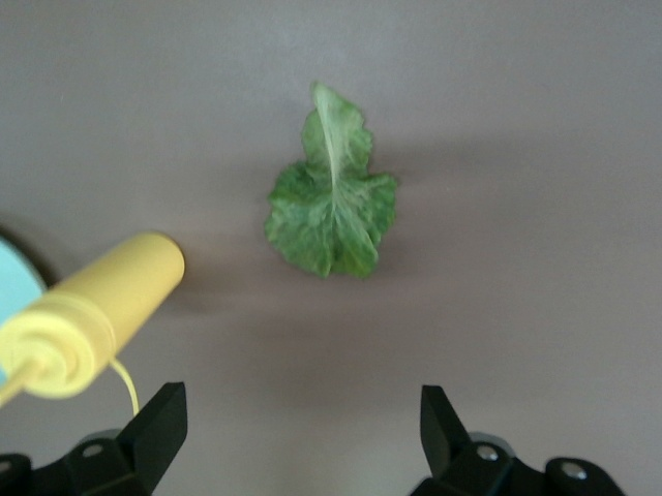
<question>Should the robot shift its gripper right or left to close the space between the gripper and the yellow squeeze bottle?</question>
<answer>Left</answer>
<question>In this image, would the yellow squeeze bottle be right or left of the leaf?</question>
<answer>Left</answer>
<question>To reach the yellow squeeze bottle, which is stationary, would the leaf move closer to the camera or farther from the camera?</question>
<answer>Closer</answer>
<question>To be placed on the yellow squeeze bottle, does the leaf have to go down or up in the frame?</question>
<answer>Down</answer>
